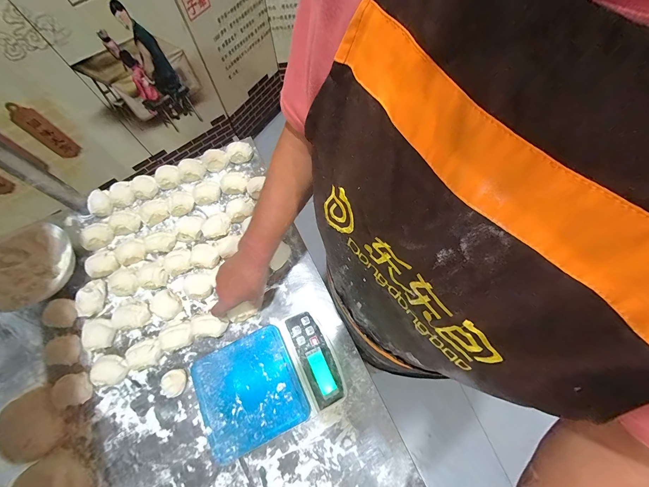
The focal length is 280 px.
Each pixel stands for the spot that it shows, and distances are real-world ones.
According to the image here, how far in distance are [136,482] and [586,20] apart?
646mm

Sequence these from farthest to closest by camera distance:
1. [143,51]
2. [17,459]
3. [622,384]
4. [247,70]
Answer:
[247,70] → [143,51] → [17,459] → [622,384]

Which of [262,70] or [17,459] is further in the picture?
[262,70]

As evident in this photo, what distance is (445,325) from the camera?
211 mm

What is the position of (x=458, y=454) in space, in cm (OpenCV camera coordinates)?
(48.4, 76.4, 101.5)

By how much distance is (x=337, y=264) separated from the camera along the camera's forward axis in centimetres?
32.9

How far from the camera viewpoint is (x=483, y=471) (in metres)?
0.965

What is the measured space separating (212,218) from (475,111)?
0.525 meters

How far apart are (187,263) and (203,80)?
0.955 metres

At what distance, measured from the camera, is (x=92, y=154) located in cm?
100.1

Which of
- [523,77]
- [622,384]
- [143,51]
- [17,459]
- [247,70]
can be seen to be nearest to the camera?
[523,77]

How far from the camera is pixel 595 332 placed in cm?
14.5

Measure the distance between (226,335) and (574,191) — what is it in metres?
0.504

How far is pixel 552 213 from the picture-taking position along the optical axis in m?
0.130

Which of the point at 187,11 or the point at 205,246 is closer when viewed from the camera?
the point at 205,246

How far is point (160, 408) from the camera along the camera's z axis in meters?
0.452

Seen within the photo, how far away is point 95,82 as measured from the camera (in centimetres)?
86.9

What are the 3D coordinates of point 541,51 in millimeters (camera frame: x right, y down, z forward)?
(86, -76, 111)

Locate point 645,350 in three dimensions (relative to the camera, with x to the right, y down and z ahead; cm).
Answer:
(15.1, 5.0, 13.1)

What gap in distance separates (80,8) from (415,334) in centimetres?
106.6

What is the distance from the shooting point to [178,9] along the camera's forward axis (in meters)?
0.884

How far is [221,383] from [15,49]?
0.929 metres

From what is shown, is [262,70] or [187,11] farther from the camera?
[262,70]
